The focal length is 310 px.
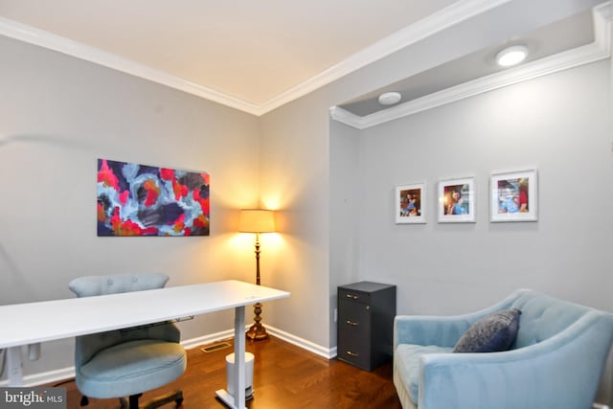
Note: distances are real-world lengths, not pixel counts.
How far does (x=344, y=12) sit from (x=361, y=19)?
148mm

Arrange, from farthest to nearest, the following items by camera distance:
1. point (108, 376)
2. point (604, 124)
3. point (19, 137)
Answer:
point (19, 137) → point (604, 124) → point (108, 376)

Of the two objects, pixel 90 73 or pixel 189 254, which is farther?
pixel 189 254

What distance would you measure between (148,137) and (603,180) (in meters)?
3.60

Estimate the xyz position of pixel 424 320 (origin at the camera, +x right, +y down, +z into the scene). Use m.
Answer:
(0.77, 0.76, 2.06)

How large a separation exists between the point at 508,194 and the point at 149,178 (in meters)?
3.08

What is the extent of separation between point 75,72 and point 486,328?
11.5ft

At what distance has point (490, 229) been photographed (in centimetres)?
244

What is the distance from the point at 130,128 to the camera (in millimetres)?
2920

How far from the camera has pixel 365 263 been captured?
10.9ft

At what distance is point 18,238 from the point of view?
7.70ft

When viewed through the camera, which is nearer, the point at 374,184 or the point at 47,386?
the point at 47,386

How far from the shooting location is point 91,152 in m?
2.69

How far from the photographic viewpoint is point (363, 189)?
3.40m

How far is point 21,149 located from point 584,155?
4.01 m

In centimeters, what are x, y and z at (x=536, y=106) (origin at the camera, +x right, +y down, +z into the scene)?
(166, -71, 228)

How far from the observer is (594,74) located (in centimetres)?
206

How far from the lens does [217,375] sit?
2582 mm

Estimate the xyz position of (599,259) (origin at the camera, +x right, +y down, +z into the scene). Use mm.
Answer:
(1857, 346, 1998)

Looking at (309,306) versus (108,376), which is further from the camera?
(309,306)

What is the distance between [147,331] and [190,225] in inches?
53.2

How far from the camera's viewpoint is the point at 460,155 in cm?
266

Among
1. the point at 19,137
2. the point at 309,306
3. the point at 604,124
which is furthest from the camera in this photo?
the point at 309,306
